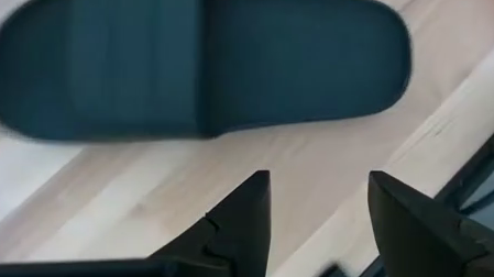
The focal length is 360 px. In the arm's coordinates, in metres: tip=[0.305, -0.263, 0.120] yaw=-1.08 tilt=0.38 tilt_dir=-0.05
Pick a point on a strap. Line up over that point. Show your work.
Strap: pixel (136, 9)
Spot straight below the gripper: (265, 146)
Gap right in the picture ~ -0.068 m
Gap up in the picture ~ 0.072 m
Picture right, in the arm's axes = (cos(yaw), sin(yaw)) = (cos(-1.08), sin(-1.08)) = (0.471, -0.882)
Picture up, in the arm's axes = (-sin(yaw), cos(yaw)) = (0.882, 0.471)
Move = gap right * picture right + gap up * picture up = -0.068 * (0.471, -0.882) + 0.072 * (0.882, 0.471) = (0.031, 0.094) m
New position = tip + move = (0.305, -0.263) + (0.031, 0.094) = (0.336, -0.169) m
Length of the move = sqrt(0.031**2 + 0.094**2) = 0.099 m
Lined up already (within 0.02 m)? 0.099 >= 0.02, so no
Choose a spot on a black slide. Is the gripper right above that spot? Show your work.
Black slide: pixel (164, 52)
Spot straight below the gripper: (265, 146)
Gap right in the picture ~ -0.056 m
Gap up in the picture ~ 0.050 m
Picture right, in the arm's axes = (cos(yaw), sin(yaw)) = (cos(-1.08), sin(-1.08)) = (0.471, -0.882)
Picture up, in the arm's axes = (-sin(yaw), cos(yaw)) = (0.882, 0.471)
Move = gap right * picture right + gap up * picture up = -0.056 * (0.471, -0.882) + 0.050 * (0.882, 0.471) = (0.018, 0.073) m
New position = tip + move = (0.305, -0.263) + (0.018, 0.073) = (0.323, -0.190) m
Length of the move = sqrt(0.018**2 + 0.073**2) = 0.075 m
Lined up (within 0.02 m)? 0.075 >= 0.02, so no
